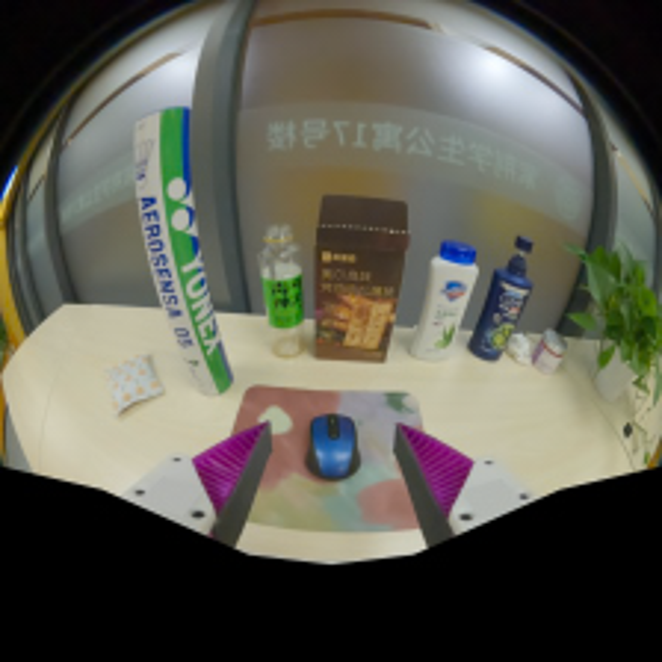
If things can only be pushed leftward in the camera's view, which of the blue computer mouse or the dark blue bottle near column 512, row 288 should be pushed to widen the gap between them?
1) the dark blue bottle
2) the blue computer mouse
2
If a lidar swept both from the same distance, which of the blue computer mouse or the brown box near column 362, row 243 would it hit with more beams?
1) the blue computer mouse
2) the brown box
2
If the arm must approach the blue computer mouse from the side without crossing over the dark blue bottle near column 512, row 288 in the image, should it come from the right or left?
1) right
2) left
2
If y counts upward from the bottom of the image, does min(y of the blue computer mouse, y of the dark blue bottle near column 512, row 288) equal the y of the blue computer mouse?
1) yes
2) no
1
